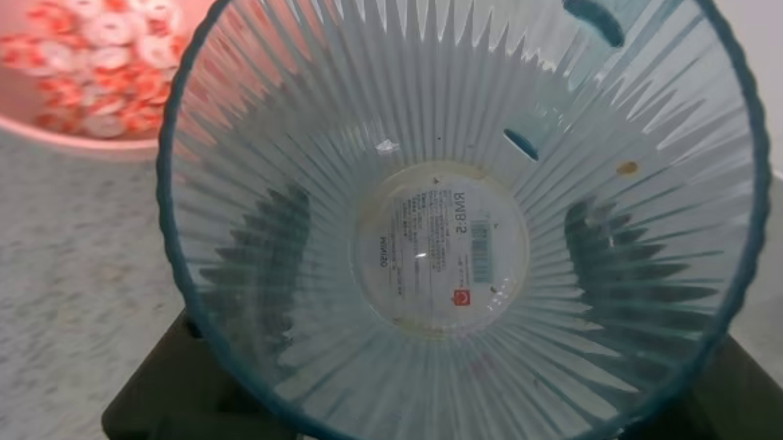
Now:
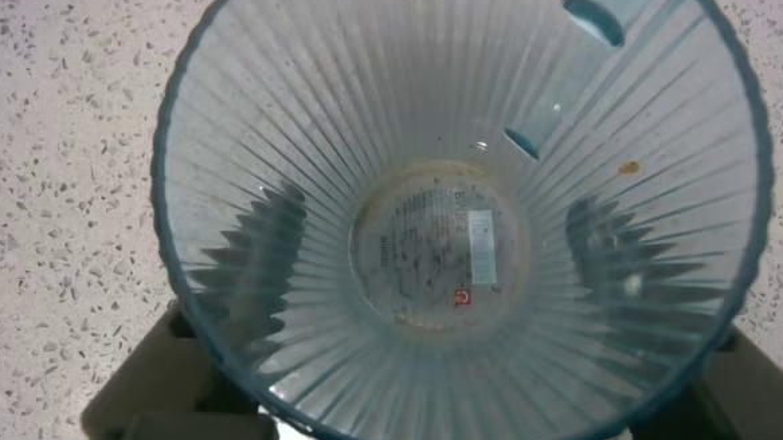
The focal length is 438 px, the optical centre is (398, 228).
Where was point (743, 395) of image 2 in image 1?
on the gripper
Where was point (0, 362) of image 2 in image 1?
out of view
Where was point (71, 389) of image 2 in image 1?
out of view
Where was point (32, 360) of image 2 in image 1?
out of view
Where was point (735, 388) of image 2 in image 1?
on the gripper
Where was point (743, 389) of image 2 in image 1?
on the gripper
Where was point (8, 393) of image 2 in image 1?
out of view
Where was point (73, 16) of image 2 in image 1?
out of view
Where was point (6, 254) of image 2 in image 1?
out of view
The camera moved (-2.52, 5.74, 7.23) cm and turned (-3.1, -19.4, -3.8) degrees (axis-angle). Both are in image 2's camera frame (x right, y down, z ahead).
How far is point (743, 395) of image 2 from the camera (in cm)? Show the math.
Same point in image 1: it moves with the camera, so can't triangulate
Estimated depth ≈ 6.9 cm
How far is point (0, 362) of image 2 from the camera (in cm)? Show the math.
Same point in image 1: out of view, so can't triangulate
Estimated depth ≈ 14.6 cm
